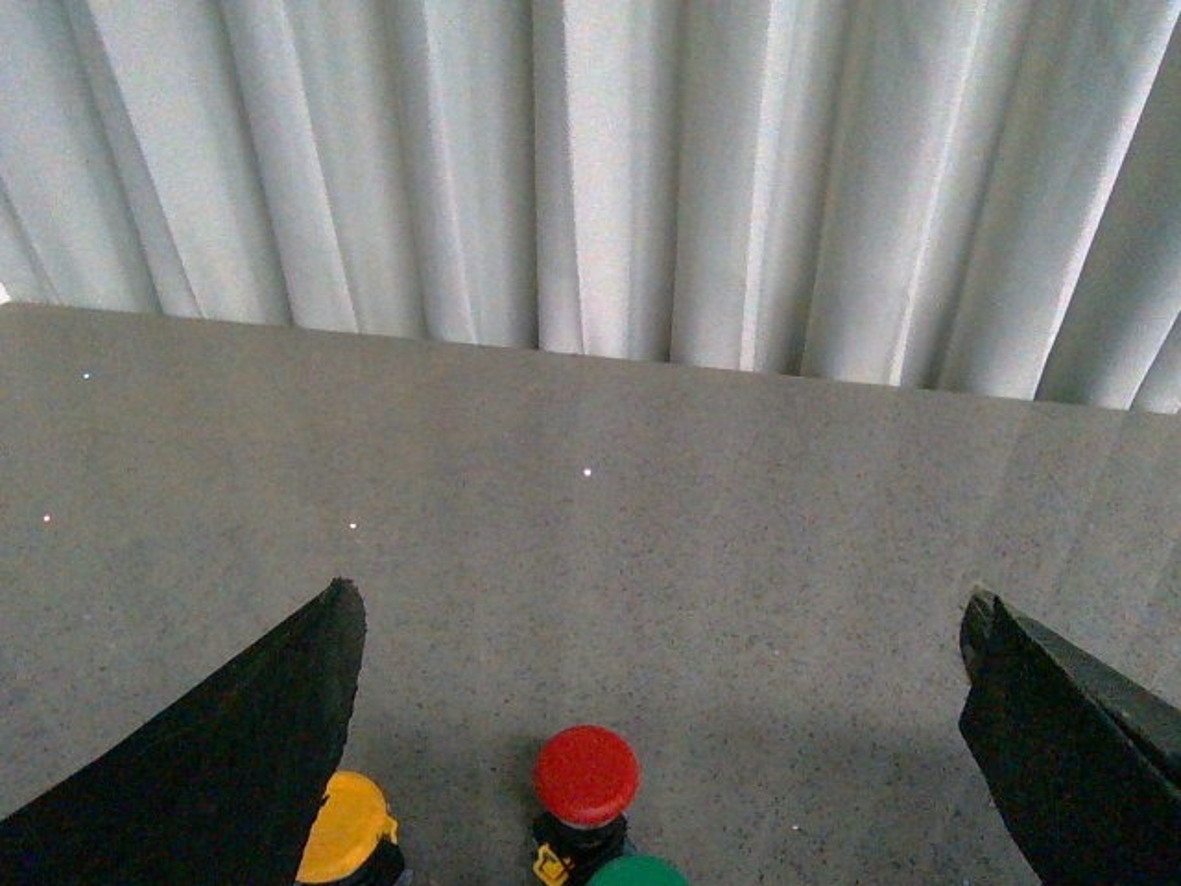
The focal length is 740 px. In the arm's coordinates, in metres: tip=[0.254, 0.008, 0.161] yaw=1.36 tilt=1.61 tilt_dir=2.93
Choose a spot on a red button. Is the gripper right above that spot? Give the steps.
Red button: pixel (587, 778)
Spot straight below the gripper: below the picture
Error right in the picture ≈ -0.006 m
Error up in the picture ≈ 0.099 m
Picture right, in the arm's axes = (cos(yaw), sin(yaw)) = (cos(1.36), sin(1.36)) = (0.209, 0.978)
Picture up, in the arm's axes = (-sin(yaw), cos(yaw)) = (-0.978, 0.209)
Move = error right × picture right + error up × picture up = -0.006 × (0.209, 0.978) + 0.099 × (-0.978, 0.209) = (-0.098, 0.015) m
Goal = tip + move = (0.254, 0.008) + (-0.098, 0.015) = (0.156, 0.023) m
Length of the move = √((-0.098)² + 0.015²) = 0.099 m
Lined up (within 0.02 m)? 0.099 ≥ 0.02, so no
